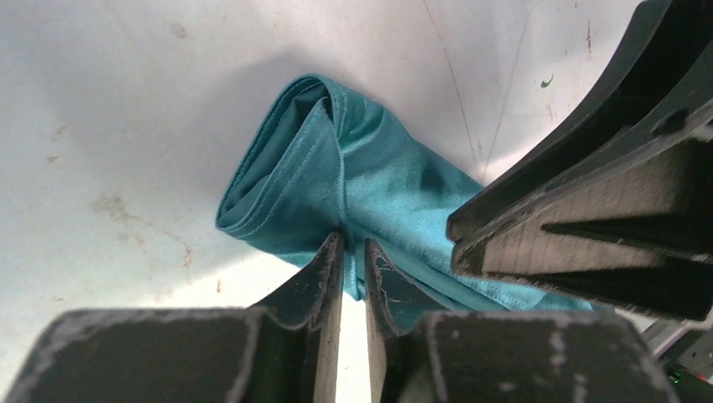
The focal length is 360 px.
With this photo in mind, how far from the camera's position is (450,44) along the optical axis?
0.19 meters

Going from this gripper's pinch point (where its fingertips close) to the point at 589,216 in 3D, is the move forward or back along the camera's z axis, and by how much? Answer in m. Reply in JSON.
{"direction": "back", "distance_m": 0.028}

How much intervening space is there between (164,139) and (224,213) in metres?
0.04

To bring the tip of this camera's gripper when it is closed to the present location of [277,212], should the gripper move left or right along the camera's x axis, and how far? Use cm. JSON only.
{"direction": "left", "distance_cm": 3.1}

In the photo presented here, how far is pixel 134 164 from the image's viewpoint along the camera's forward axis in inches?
5.35

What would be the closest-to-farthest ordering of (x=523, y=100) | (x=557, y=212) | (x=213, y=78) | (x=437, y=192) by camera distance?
(x=557, y=212)
(x=213, y=78)
(x=437, y=192)
(x=523, y=100)

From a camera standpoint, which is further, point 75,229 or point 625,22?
point 625,22

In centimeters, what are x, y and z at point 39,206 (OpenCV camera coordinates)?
(-11.2, 0.1, 12.5)

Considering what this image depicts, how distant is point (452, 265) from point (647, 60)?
4.03 inches

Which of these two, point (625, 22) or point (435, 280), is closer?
point (435, 280)

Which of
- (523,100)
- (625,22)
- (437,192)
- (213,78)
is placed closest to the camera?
(213,78)

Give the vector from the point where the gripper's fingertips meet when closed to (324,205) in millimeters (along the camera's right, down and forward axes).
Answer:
(-13, -17, 7)

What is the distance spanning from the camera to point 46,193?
0.412ft

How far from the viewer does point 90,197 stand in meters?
0.13

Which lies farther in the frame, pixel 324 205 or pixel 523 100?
pixel 523 100

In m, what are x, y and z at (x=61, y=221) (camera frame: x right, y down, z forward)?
(-0.107, 0.007, 0.129)

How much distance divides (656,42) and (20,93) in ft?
0.72

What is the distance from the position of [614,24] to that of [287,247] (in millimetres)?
260

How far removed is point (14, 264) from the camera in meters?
0.12

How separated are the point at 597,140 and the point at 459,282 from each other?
96 mm

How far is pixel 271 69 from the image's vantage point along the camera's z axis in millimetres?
151

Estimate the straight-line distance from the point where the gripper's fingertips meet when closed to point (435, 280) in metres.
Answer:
0.06

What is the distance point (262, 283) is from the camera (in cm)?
16.5

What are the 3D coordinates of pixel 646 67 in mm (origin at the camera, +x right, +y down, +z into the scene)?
(105, -49, 130)

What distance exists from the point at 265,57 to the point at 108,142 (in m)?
0.07

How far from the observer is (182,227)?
0.15 metres

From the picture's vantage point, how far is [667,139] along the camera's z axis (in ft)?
0.33
